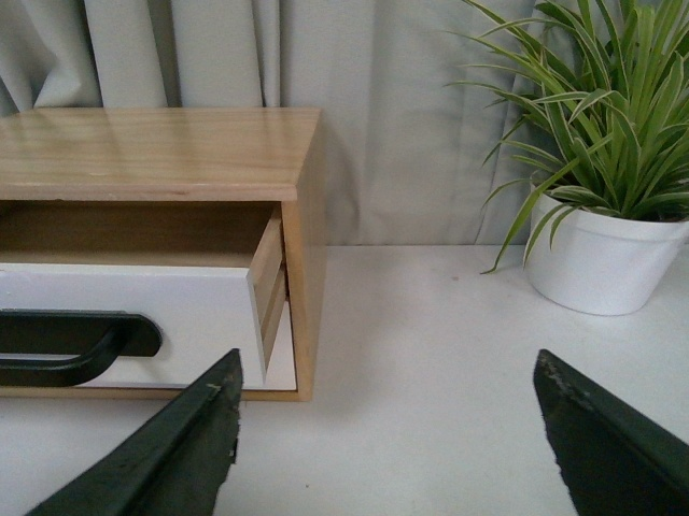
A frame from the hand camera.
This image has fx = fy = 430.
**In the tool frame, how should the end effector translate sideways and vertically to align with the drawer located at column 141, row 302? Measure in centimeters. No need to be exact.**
11 cm left and 6 cm down.

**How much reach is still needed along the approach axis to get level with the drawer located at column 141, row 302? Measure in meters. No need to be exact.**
Around 0.11 m.

